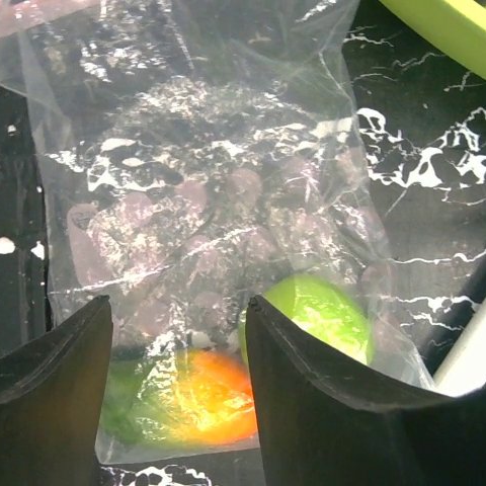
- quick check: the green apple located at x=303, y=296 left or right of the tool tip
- Right, as far as I can tell.
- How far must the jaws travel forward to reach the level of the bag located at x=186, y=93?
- Something like 21.2 cm.
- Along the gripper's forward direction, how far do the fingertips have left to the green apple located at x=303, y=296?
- It's 5.6 cm.
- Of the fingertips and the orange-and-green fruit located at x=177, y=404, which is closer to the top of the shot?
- The fingertips are closer to the top edge than the orange-and-green fruit located at x=177, y=404.
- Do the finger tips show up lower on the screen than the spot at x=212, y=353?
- No.
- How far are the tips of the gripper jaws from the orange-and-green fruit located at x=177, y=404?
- About 14.2 cm from the orange-and-green fruit located at x=177, y=404.
